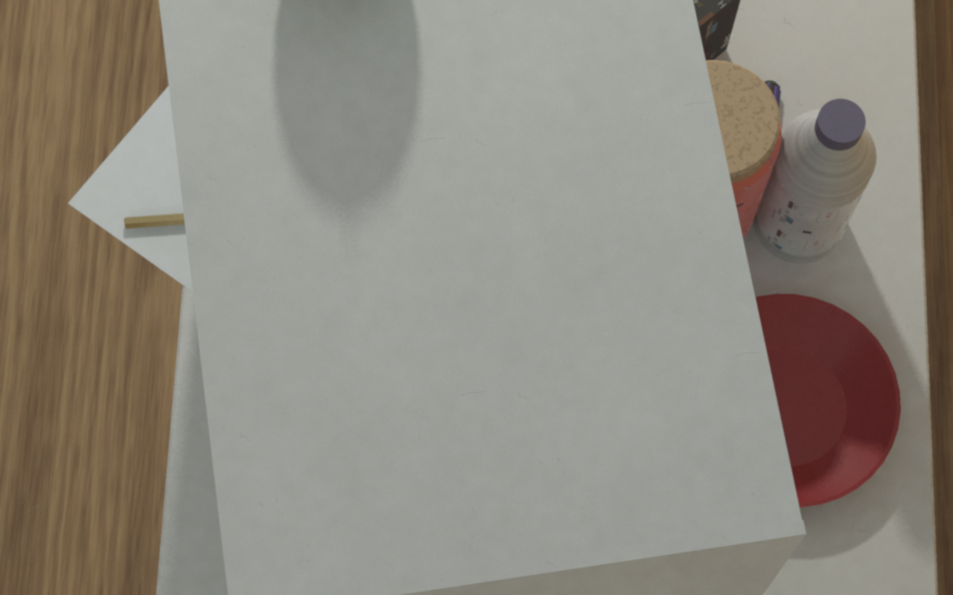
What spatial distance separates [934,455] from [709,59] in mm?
706

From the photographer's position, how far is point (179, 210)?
4.827ft

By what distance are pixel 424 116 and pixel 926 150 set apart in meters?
1.242

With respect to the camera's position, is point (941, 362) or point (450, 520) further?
point (941, 362)

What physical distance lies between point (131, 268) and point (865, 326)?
3.038 ft

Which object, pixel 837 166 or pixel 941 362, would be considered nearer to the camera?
pixel 837 166

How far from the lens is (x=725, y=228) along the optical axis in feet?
3.330

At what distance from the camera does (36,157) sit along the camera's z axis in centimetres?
215.8

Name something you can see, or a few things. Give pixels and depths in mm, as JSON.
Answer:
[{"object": "bottle", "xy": [816, 182], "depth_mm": 1344}]

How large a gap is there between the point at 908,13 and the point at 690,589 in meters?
0.629

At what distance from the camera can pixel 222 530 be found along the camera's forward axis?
963mm

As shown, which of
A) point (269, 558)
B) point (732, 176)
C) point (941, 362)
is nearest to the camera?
point (269, 558)

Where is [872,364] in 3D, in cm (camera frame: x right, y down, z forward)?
(26.8, 4.6, 142.1)

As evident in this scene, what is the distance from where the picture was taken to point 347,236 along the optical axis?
3.318ft

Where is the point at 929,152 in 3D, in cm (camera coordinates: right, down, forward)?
(46.8, -15.0, 217.2)

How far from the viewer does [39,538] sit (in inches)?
79.77

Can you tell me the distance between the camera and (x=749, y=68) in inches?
59.57

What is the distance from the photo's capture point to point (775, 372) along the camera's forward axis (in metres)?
1.433
